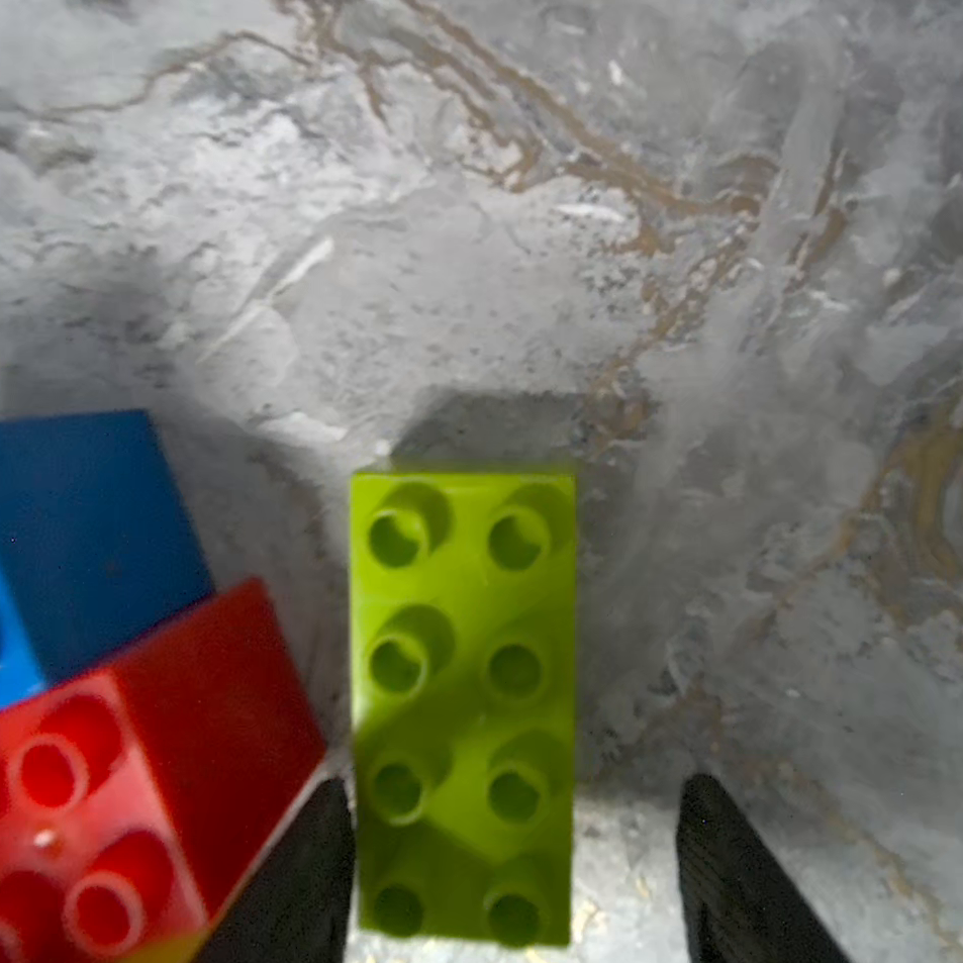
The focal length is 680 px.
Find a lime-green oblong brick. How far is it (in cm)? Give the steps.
Location: (461, 682)
Opposite edges: (463, 471), (463, 940)
Apparent span = 940 − 471 = 469 px
Real span ≈ 6.1 cm
Distance = focal length × real span / apparent span = 680 × 6.1 / 469 = 8.8 cm
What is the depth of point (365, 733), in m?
0.093
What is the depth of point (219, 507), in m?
0.117
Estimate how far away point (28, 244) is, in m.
0.117
